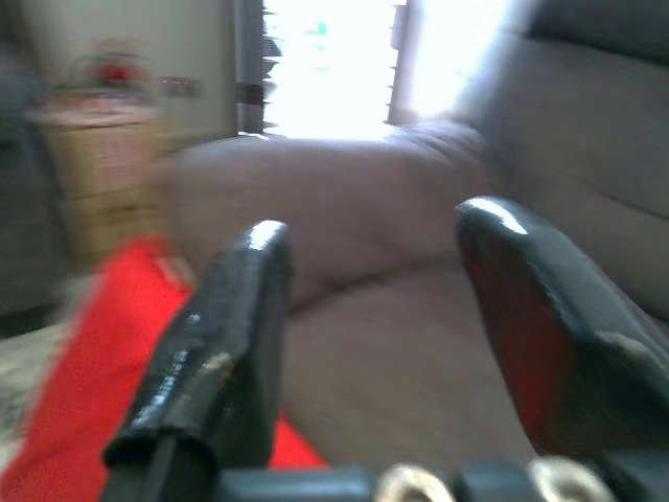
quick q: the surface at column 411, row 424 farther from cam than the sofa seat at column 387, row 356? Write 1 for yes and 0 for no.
0
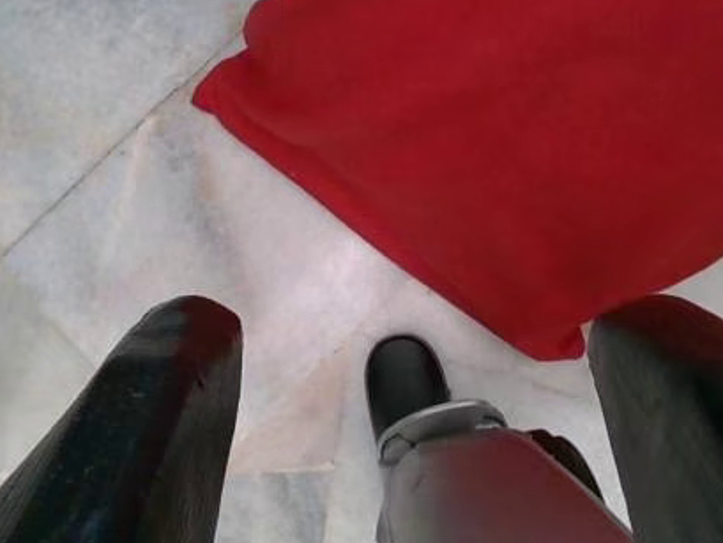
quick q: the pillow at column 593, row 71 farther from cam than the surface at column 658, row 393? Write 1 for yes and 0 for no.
1
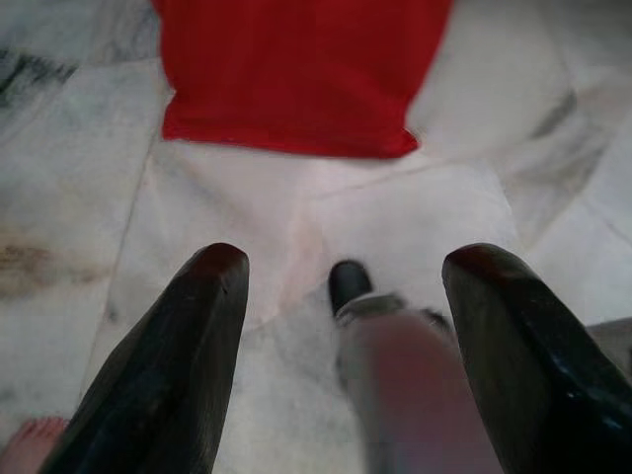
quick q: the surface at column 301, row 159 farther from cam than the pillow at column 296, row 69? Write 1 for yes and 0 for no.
1
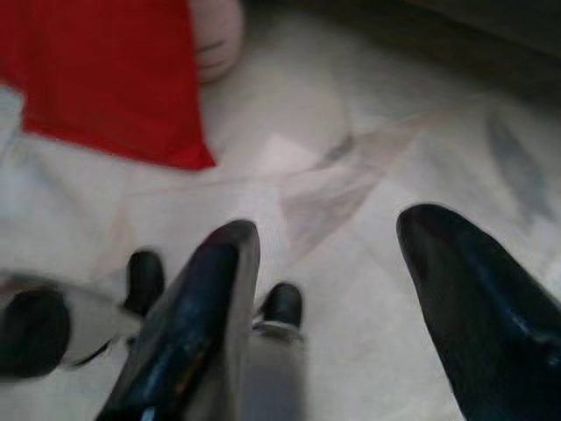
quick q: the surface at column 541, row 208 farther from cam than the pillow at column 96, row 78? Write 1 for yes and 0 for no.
1
